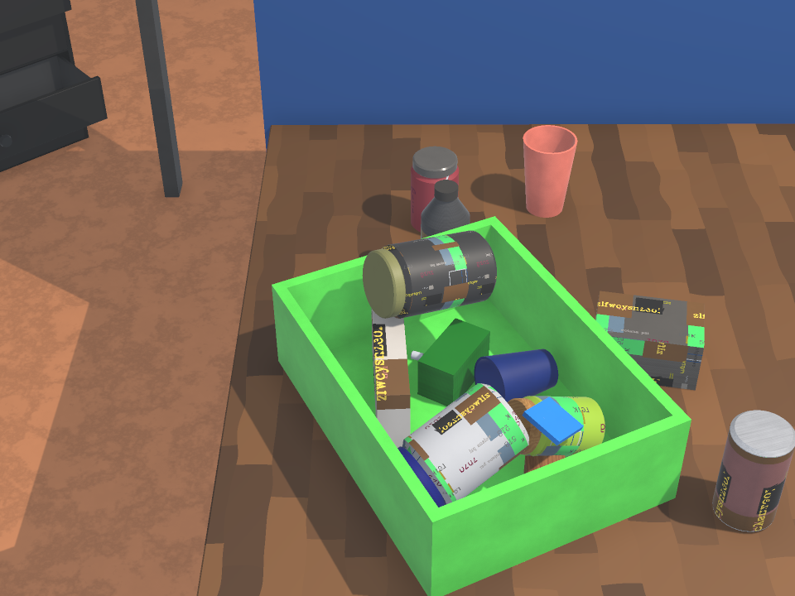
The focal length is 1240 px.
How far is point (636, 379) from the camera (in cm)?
131.7
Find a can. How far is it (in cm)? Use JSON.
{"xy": [754, 470], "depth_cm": 124.4}
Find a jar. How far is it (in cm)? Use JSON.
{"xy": [429, 275], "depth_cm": 138.2}
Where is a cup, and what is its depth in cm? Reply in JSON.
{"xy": [517, 372], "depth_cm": 140.6}
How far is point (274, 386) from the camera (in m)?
1.481
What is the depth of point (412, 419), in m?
1.433
